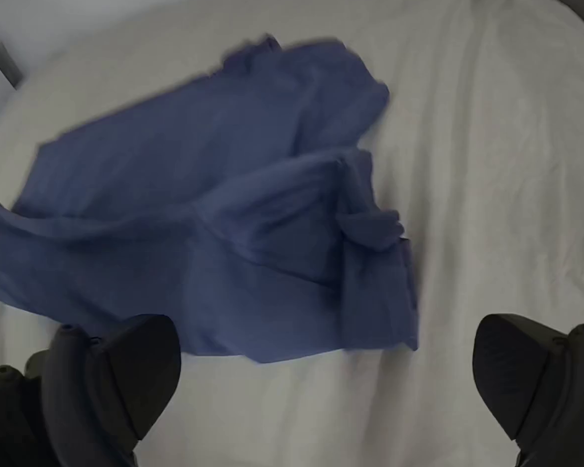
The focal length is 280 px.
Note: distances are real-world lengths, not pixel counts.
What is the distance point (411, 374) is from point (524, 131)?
0.953ft

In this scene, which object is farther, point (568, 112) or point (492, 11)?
point (492, 11)

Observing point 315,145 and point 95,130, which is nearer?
point 315,145

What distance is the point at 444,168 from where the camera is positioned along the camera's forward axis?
0.248m

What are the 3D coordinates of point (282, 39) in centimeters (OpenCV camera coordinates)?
(-2.4, -31.8, 39.4)

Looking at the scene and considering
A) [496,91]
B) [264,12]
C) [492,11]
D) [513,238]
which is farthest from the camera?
[264,12]

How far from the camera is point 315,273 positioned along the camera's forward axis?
0.235 meters

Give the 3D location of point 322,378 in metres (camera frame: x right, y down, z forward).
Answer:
(0.021, 0.117, 0.211)

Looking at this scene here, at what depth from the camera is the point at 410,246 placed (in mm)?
228

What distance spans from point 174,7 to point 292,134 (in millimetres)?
773

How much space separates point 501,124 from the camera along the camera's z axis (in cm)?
24.6

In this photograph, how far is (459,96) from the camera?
0.273 metres

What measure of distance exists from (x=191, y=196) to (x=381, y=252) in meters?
0.197

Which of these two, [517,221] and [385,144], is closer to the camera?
[517,221]

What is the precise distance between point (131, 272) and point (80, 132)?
340 millimetres

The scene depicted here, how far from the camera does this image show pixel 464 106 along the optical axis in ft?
0.874

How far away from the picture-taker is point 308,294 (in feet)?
0.754

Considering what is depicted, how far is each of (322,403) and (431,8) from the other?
0.618 meters

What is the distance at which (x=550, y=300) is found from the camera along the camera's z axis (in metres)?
0.180

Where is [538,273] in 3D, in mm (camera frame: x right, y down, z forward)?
(220, 47, 191)

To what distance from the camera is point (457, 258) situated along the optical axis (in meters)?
0.217

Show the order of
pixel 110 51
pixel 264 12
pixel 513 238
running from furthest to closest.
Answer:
pixel 110 51, pixel 264 12, pixel 513 238

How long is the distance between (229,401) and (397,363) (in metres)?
0.142
